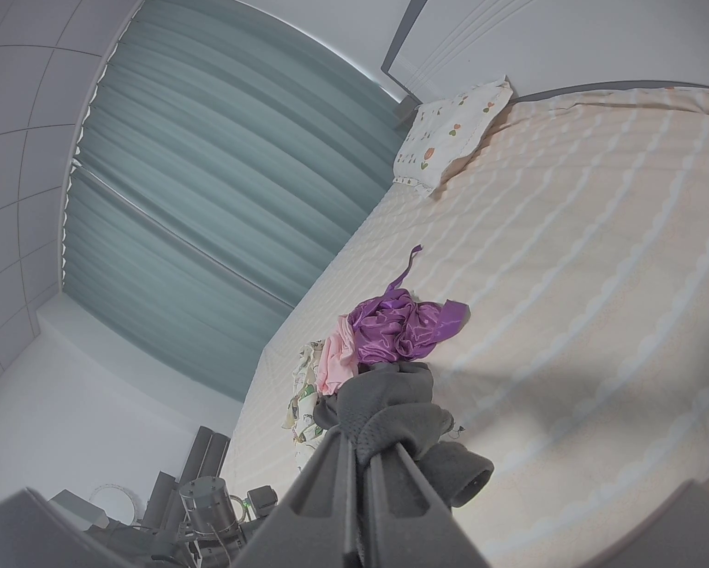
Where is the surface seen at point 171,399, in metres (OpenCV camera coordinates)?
(-2.018, 1.228, 2.033)

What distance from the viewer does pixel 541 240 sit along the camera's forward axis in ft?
1.001

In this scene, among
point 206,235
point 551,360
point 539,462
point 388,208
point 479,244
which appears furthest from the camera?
point 206,235

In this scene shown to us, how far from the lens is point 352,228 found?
1.742 metres

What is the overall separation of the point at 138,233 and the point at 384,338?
230.6cm

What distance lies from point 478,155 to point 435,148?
0.459ft

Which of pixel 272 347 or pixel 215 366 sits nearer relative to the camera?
pixel 272 347

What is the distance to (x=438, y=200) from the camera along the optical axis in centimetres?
68.2

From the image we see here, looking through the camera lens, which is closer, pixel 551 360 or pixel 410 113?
pixel 551 360

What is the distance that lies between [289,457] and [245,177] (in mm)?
1666

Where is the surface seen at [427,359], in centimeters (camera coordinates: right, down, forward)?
(12.3, 12.5, 37.7)

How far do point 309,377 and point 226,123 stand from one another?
5.635 ft

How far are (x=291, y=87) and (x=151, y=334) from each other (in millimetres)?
2653

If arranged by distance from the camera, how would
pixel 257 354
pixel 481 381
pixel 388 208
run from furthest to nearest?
pixel 257 354 > pixel 388 208 > pixel 481 381

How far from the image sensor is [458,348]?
33.7 centimetres

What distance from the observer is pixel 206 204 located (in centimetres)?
157.0

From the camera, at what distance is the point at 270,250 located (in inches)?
69.71

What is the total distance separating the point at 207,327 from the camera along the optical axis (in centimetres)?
206.8

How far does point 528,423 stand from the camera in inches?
7.54

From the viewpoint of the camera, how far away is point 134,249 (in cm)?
164.0

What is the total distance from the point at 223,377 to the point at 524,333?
2.921 metres

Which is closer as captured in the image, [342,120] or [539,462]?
[539,462]

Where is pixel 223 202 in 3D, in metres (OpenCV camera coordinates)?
(-0.958, -0.604, 1.580)
